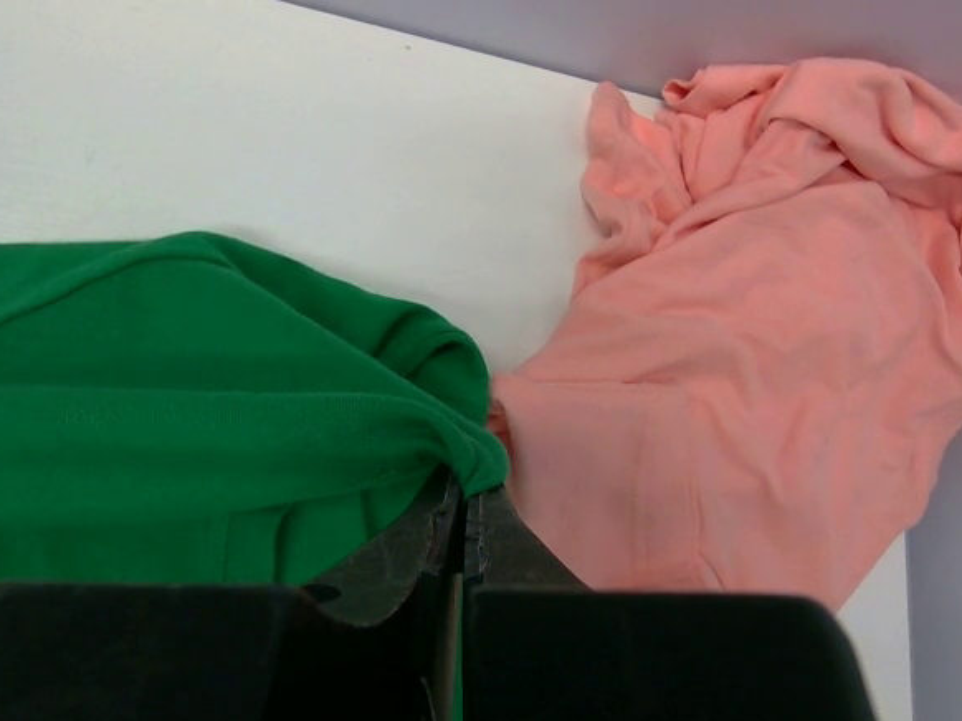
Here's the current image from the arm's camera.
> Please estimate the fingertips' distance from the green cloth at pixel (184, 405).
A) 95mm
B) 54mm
A
